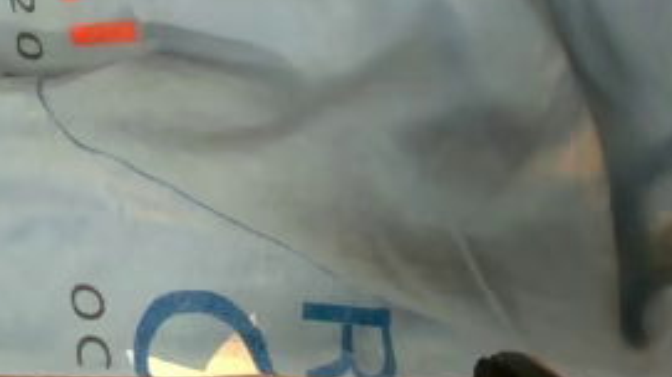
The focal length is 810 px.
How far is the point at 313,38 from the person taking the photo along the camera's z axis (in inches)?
9.84

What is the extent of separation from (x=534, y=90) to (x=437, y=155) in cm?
3.2

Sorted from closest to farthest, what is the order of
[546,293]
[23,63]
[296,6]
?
[546,293]
[296,6]
[23,63]

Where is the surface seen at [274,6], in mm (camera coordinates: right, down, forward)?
(-20, -57, 247)

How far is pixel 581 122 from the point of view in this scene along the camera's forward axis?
8.94 inches

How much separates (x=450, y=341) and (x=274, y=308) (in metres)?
0.060

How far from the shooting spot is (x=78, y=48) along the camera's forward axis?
263mm

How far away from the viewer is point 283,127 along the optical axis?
0.246 meters

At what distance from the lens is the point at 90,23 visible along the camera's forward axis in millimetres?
257

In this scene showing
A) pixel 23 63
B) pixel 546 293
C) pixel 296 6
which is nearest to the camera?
pixel 546 293

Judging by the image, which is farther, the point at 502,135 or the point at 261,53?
the point at 261,53

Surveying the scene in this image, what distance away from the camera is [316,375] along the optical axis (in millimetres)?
275

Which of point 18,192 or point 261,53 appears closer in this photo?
point 261,53

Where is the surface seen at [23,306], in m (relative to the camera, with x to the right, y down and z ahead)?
(-0.121, 0.046, 0.304)

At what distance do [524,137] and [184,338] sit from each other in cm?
13.8

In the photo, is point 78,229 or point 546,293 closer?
point 546,293

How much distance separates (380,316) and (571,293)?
0.200ft

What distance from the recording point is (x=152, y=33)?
0.254 m

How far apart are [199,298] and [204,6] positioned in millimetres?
103

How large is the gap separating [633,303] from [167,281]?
0.485 feet

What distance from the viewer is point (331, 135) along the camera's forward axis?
0.796ft

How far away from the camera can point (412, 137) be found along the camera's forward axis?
0.783 feet

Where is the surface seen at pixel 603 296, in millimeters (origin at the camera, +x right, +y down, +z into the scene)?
(66, 26, 221)
